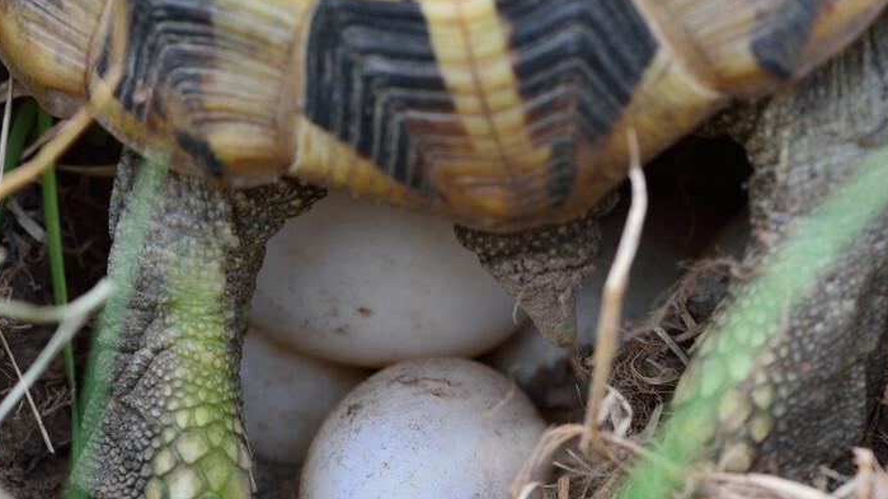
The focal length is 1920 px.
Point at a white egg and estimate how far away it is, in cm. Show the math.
Position in the image: (376, 288)
Opposite edges: (262, 271), (512, 306)
Size in the image = √((512 − 262)² + (306 − 271)²) = 252 px
Actual size ≈ 3.2 cm
Depth = focal length × actual size ÷ size in the image = 1920 × 3.2 ÷ 252 = 24.4 cm
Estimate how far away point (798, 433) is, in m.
0.216
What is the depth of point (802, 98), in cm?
21.5
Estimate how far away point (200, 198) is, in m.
0.226
